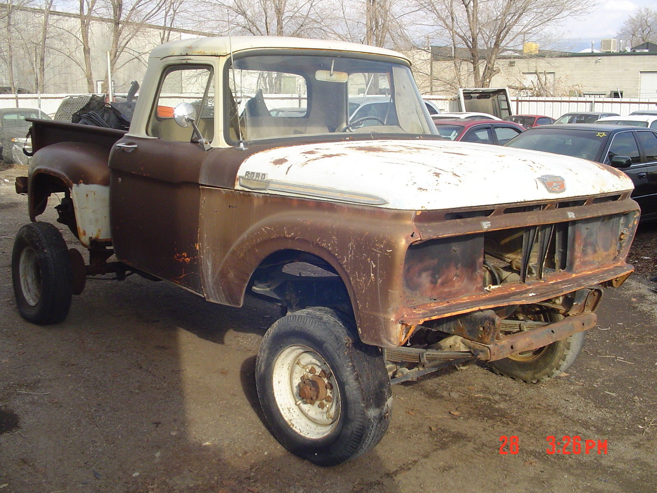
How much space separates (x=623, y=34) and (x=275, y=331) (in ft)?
277

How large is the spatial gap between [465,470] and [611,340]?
251 cm

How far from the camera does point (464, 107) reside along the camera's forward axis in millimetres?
19406

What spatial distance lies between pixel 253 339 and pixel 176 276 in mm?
1275

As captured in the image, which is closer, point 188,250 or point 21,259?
point 188,250

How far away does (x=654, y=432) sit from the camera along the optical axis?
3.64 m

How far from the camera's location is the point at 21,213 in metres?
10.6

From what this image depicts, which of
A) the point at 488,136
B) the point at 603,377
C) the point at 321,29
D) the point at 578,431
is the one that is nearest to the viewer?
the point at 578,431

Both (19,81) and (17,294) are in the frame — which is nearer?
(17,294)

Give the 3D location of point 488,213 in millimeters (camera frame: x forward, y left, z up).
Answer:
(2902, -736, 154)

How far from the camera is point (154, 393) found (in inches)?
160

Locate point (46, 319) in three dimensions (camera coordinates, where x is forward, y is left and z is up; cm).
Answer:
(511, 228, -59)

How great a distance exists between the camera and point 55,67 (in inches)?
1414

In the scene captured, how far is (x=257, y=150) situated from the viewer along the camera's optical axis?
138 inches

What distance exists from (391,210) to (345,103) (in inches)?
69.5

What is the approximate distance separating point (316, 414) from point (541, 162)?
1.75m

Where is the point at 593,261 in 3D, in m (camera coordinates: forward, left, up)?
(3.51, -1.47, -0.08)

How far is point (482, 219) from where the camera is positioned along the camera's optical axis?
2.85 metres

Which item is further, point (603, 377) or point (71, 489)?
point (603, 377)

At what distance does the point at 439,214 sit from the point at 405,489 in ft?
4.46

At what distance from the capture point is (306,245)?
2.99 m

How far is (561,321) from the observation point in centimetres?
342

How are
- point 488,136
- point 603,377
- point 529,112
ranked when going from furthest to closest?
point 529,112 > point 488,136 > point 603,377
